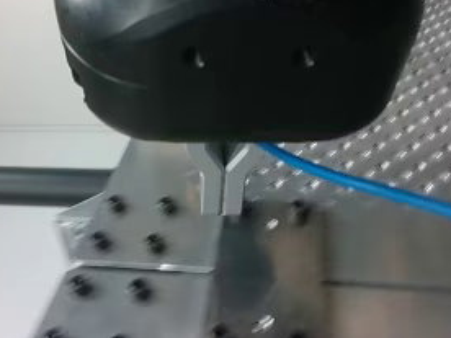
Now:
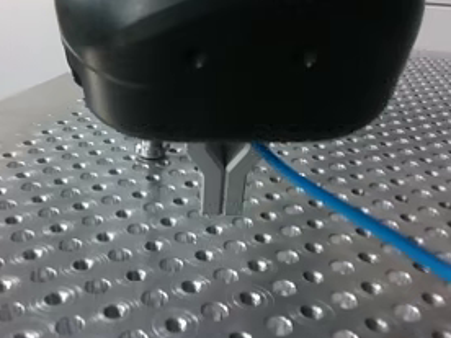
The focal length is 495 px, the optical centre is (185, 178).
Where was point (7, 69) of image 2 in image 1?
out of view
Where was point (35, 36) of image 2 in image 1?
out of view
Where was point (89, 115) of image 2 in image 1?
hidden
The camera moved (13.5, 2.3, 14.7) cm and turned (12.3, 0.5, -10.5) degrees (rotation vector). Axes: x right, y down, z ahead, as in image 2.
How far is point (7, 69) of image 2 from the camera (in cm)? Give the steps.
In image 1: out of view, so can't triangulate
Depth ≈ 133.4 cm
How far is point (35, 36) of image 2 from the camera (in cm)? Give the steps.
In image 1: out of view, so can't triangulate
Depth ≈ 127.2 cm
